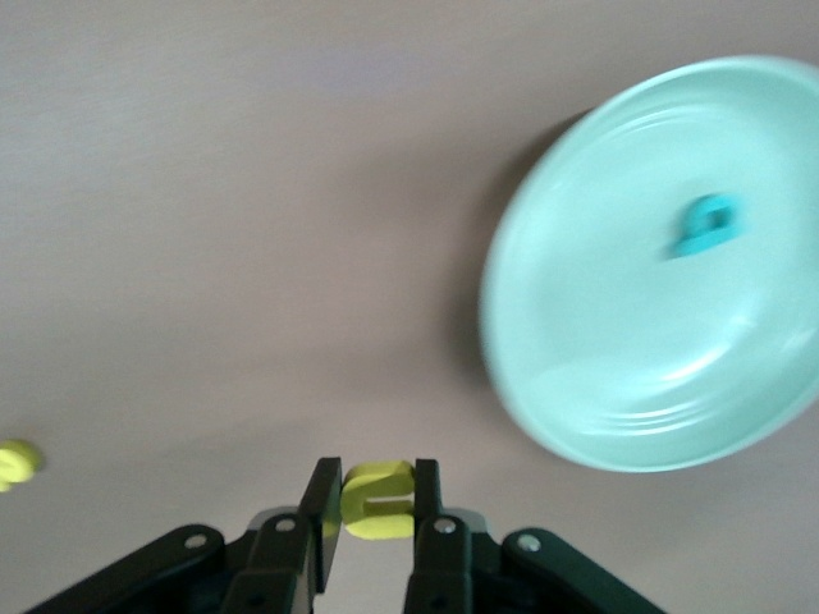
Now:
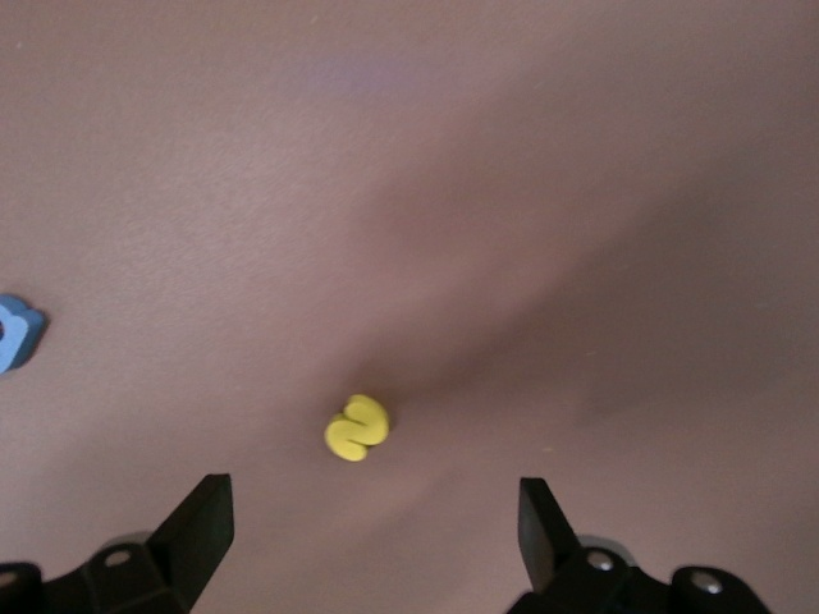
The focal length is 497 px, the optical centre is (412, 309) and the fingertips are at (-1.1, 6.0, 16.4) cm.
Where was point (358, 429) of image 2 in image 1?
[6, 468]
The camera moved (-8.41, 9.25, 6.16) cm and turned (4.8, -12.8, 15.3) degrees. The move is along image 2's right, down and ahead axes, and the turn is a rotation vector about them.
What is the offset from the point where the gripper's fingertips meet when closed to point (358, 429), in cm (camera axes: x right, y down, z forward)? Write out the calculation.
Same point in image 1: (6, 468)
Lens distortion: small
With the camera's turn undone = (6, 468) rotated by (-4.8, 12.8, -15.3) degrees = (206, 570)
Shift in x = 206 - 358 = -152 px
Pixels from centre = 206 - 412 = -206 px
Depth = (focal length * move right - pixels from centre * move ahead) / shift = (497 * (-8.41) - (-206) * 6.16) / (-152) = (-4179.77 - (-1268.96)) / (-152) = -2910.81 / (-152) = 19.2 cm
Right of the camera = (x - centre x) * depth / focal length = (358 - 412) * 19.2 / 497 = -2.1 cm
Down from the camera = (y - centre y) * depth / focal length = (429 - 309) * 19.2 / 497 = 4.6 cm
Offset = (right, down, depth) - fingertips = (-2.1, 4.6, 19.2) - (-1.1, 6.0, 16.4) = (-1.0, -1.4, 2.8) cm
Between the fingers? no
